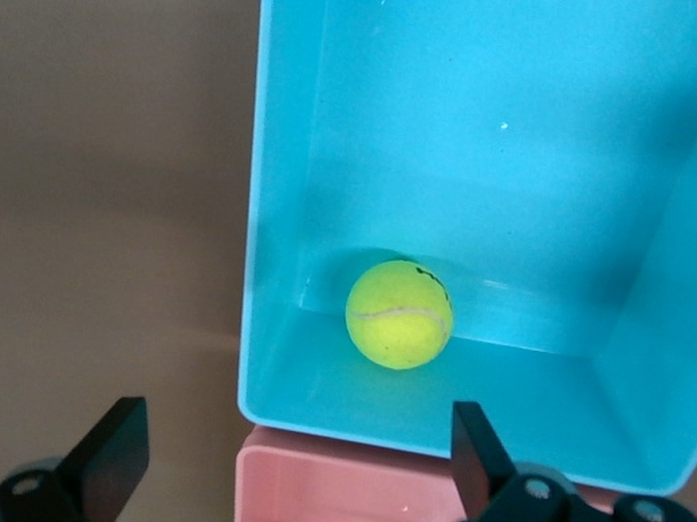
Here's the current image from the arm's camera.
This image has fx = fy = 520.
I want the one farther from the camera, the pink bin at (349, 495) or the tennis ball at (401, 315).
the pink bin
how wide the tennis ball at (401, 315) is (centimetres)?
6.6 cm
What's the camera depth reading for the blue bin at (310, 129) (centimetres)?
30.6 cm
